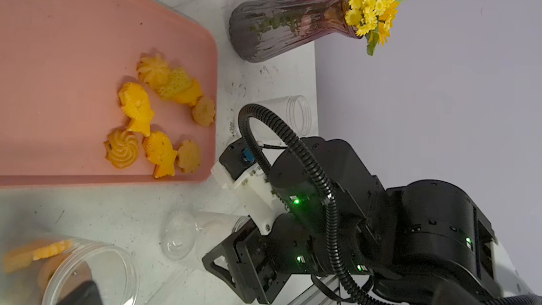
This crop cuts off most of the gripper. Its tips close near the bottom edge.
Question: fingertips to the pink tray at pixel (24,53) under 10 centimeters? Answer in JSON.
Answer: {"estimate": false}

